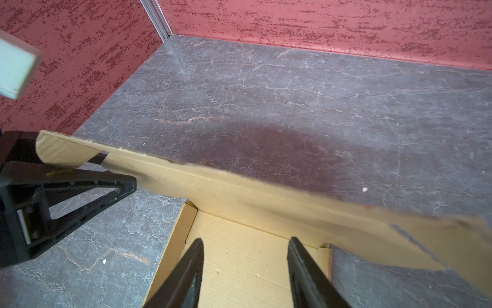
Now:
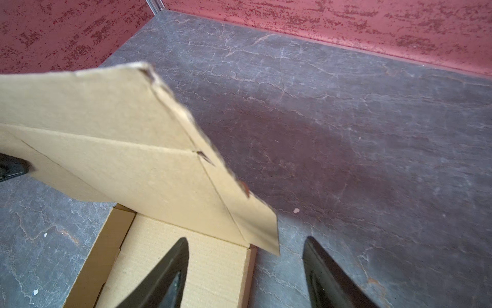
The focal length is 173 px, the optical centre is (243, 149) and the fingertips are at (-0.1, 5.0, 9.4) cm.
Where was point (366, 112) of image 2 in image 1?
[395, 103]
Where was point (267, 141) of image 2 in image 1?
[318, 137]
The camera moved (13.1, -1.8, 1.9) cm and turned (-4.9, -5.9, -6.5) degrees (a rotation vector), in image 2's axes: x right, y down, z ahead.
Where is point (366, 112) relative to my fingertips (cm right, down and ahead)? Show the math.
Match in image 1: (395, 103)
Lens distortion: small
Without the rotation = (395, 103) rotated by (4.9, 5.9, 6.5) degrees = (440, 102)
Parallax in x = 440 - 366 = 74 px
Pixels from centre = 440 - 243 = 197 px
Depth = (focal length × move right - pixels from centre × move ahead) / parallax = (173 × 13.1 - 197 × 1.9) / 74 = (2266.3 - 374.3) / 74 = 1892 / 74 = 25.6 cm
Right of the camera ≈ 18.2 cm
Down from the camera ≈ -5.2 cm
Offset = (right, down, depth) - fingertips = (18.2, -5.2, 25.6) - (-0.1, 5.0, 9.4) = (18.3, -10.2, 16.2) cm
Would the fingertips close on that exact spot? no
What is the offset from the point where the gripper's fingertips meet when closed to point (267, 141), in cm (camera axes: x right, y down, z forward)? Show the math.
Match in image 1: (318, 137)
Lens distortion: small
Without the rotation = (318, 137) rotated by (4.9, 5.9, 6.5) degrees = (343, 131)
Parallax in x = 343 - 267 = 76 px
Pixels from centre = 343 - 243 = 100 px
Depth = (focal length × move right - pixels from centre × move ahead) / parallax = (173 × 13.1 - 100 × 1.9) / 76 = (2266.3 - 190) / 76 = 2076.3 / 76 = 27.3 cm
Right of the camera = (x - centre x) × depth / focal length = (267 - 243) × 27.3 / 173 = 3.8 cm
Down from the camera = (y - centre y) × depth / focal length = (141 - 149) × 27.3 / 173 = -1.3 cm
Offset = (right, down, depth) - fingertips = (3.8, -1.3, 27.3) - (-0.1, 5.0, 9.4) = (3.9, -6.3, 17.9) cm
Would the fingertips close on that exact spot? no
